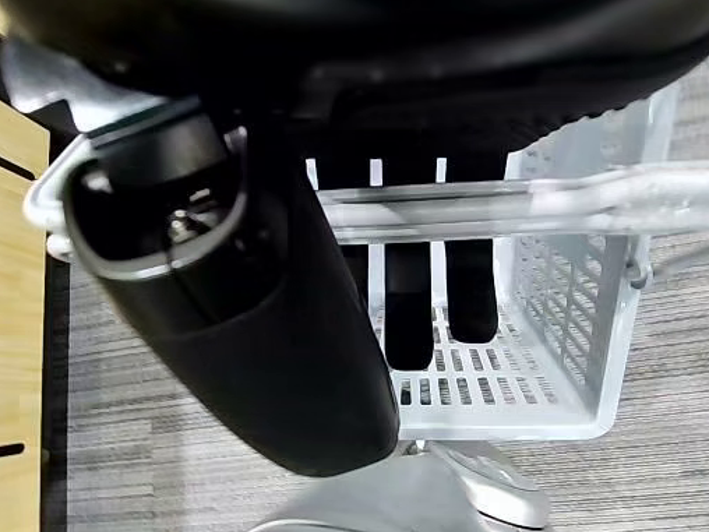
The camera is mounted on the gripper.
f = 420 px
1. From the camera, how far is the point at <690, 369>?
529 mm
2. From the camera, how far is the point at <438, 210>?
99 mm
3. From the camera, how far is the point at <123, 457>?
721 mm
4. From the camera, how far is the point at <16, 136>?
722 mm
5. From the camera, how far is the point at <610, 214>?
101 mm
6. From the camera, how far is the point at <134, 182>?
57 mm
